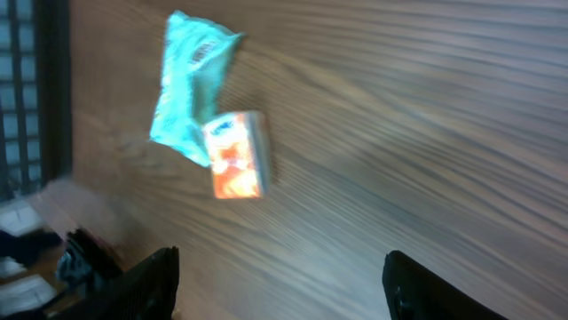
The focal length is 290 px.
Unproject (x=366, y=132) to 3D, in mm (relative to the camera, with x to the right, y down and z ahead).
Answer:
(64, -20, 219)

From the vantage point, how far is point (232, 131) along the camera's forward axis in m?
0.25

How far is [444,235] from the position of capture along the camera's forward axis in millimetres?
204

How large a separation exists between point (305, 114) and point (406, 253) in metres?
0.14

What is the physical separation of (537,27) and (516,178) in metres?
0.09

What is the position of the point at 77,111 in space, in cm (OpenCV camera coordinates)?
(-29.9, -6.9, 41.8)

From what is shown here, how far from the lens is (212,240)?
1.058ft

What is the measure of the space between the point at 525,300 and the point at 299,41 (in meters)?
0.24

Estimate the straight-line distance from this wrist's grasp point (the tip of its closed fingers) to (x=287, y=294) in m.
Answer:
0.21

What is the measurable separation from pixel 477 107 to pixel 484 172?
4.2 centimetres

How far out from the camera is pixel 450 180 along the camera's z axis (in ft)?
0.64

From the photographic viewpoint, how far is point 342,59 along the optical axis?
8.59 inches

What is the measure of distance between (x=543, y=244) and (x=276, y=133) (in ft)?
0.66

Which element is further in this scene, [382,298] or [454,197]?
[382,298]

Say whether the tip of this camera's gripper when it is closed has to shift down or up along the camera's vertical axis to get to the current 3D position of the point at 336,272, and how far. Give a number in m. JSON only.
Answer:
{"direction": "down", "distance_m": 0.065}

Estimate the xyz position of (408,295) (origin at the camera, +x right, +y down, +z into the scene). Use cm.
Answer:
(3.4, 3.7, 7.7)

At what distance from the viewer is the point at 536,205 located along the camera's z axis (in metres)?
0.17

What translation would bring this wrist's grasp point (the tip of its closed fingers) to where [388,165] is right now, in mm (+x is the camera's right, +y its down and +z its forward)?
(80, -30, 120)

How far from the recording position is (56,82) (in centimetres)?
39.5

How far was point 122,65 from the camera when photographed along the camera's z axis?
0.35m

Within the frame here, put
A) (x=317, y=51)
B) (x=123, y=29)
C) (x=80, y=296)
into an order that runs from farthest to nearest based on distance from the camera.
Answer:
(x=80, y=296) → (x=123, y=29) → (x=317, y=51)

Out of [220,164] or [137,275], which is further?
[220,164]

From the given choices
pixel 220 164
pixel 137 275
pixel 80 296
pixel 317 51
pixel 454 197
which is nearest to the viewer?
pixel 137 275

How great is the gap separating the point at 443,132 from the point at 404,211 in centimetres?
6.3

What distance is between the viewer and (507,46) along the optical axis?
169 millimetres

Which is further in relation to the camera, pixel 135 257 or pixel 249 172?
pixel 135 257

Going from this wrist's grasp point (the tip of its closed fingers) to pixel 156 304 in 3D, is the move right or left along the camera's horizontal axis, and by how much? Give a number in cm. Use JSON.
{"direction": "left", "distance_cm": 3.5}
